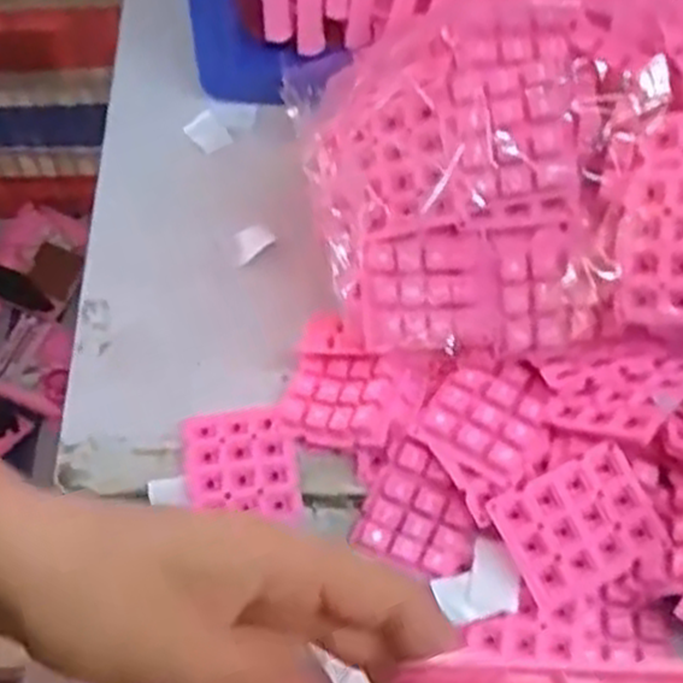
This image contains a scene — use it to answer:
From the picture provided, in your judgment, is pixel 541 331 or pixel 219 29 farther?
pixel 219 29

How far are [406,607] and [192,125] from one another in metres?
0.351

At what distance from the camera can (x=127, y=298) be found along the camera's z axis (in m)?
0.474

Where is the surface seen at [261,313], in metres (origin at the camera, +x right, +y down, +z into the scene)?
(-0.041, -0.013, 0.466)

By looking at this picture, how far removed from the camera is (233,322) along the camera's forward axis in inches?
18.22

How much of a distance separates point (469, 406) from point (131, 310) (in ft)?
0.602

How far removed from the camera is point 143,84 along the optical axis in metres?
0.552

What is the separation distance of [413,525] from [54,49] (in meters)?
0.908

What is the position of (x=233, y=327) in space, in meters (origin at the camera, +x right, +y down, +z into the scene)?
(-0.056, -0.007, 0.461)

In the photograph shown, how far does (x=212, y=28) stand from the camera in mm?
537

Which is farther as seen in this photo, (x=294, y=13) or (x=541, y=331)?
(x=294, y=13)

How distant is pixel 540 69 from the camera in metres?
0.398

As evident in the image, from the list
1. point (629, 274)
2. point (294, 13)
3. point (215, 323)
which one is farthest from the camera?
point (294, 13)

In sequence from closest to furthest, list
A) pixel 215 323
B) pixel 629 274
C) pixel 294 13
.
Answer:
pixel 629 274
pixel 215 323
pixel 294 13

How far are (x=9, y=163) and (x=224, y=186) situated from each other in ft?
2.874

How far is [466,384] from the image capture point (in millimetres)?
408

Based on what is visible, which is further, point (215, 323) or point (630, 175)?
point (215, 323)

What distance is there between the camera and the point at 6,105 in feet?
3.864

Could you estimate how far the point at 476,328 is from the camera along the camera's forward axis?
40.7 centimetres

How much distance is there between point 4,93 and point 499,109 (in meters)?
0.936

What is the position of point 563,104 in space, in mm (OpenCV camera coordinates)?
(90, -96, 395)

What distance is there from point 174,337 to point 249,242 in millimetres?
73

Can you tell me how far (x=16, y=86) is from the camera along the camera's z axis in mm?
1153
